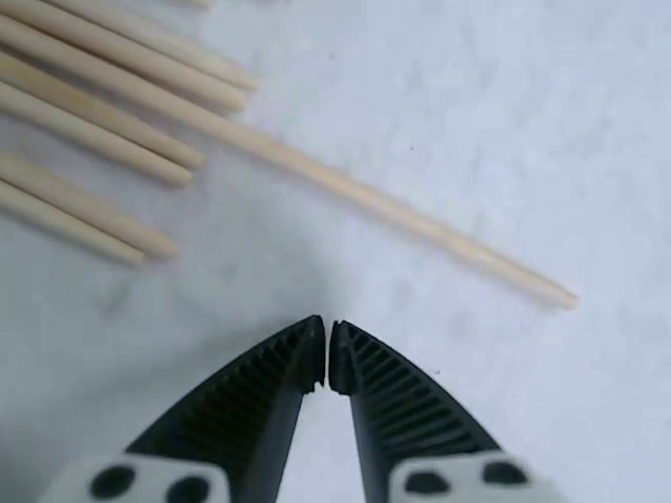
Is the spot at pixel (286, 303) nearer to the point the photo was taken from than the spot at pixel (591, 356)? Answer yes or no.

yes

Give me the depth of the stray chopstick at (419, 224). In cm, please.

15.4

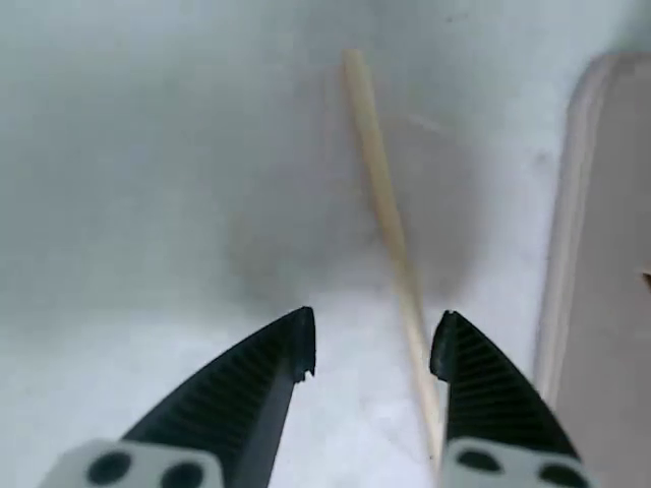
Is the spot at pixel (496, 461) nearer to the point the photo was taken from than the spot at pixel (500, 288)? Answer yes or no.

yes

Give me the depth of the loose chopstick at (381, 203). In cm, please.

14.5

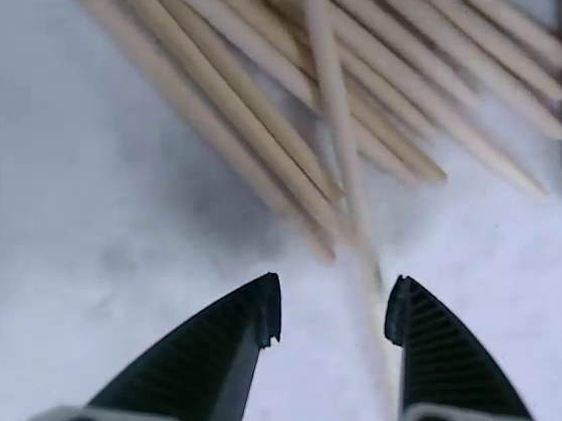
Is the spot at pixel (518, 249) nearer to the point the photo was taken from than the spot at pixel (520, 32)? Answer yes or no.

no

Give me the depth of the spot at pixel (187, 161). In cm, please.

12.9

